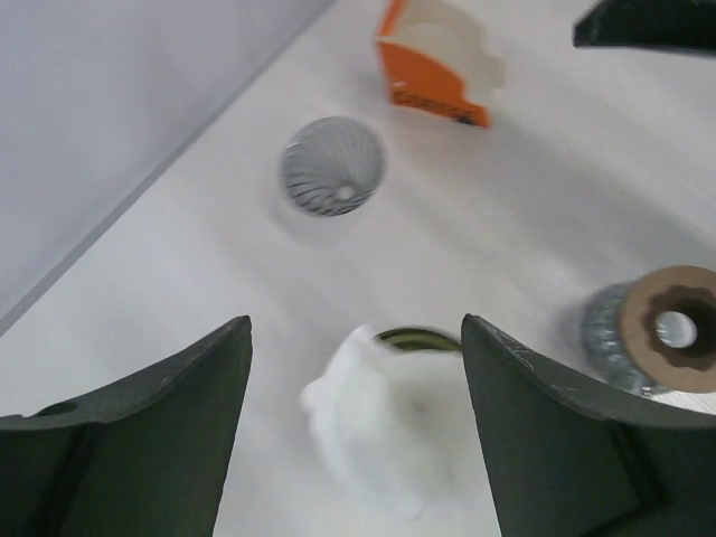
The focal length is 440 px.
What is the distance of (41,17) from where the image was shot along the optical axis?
383 millimetres

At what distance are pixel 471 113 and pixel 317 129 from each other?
0.177 m

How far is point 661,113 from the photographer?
1.596 ft

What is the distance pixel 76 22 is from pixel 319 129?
24.3 cm

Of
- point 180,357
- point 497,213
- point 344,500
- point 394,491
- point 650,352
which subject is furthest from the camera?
point 497,213

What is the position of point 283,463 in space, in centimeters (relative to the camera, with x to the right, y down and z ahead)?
(-8.5, 20.8, 47.3)

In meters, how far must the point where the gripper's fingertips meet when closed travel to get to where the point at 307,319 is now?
0.362

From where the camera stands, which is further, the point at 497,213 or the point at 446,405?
the point at 497,213

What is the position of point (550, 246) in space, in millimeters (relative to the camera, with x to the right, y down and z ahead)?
(207, -28, 476)

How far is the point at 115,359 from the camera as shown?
534 mm

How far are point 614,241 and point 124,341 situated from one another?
1.909 feet

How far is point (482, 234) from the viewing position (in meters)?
0.491

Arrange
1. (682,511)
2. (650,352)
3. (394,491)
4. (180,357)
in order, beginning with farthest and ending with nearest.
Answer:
(650,352) → (394,491) → (180,357) → (682,511)

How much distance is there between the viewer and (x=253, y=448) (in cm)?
48.2

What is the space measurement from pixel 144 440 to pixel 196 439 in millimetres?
24

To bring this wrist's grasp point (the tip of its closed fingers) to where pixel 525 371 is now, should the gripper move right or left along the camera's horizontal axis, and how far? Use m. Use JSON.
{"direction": "right", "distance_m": 0.037}

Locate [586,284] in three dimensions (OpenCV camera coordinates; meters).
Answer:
(0.239, 0.013, 0.461)

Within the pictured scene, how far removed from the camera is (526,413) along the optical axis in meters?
0.092

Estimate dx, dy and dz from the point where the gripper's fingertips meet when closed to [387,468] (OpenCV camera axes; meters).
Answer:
(0.017, 0.101, 0.113)

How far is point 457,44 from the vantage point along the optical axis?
1.416 feet

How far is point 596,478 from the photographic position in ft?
0.212

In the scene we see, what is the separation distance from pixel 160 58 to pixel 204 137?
0.114 m

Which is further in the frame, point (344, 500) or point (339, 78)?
point (339, 78)

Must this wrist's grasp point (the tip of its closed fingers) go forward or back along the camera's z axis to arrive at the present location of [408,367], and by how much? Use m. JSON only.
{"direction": "forward", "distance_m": 0.118}

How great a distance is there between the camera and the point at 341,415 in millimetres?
267

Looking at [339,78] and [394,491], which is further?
[339,78]

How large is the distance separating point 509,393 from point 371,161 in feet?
1.297
